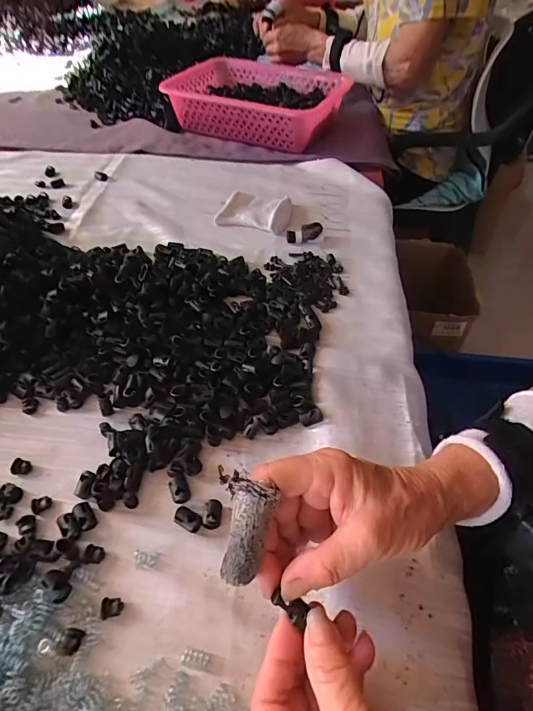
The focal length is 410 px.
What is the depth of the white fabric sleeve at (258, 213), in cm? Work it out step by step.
Endpoints: (221, 207), (291, 217)
Physical span ≈ 9.5 cm
Span in the image = √((291 - 221)² + (217 - 207)²) = 71 px
Distance from the camera = focal length · physical span / span in the image = 410 · 9.5 / 71 = 54.9 cm
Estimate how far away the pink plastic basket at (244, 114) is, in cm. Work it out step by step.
Endpoints: (160, 83), (338, 111)
Physical span ≈ 30.2 cm
Span in the image = √((338 - 160)² + (111 - 83)²) = 180 px
Distance from the camera = focal length · physical span / span in the image = 410 · 30.2 / 180 = 68.8 cm
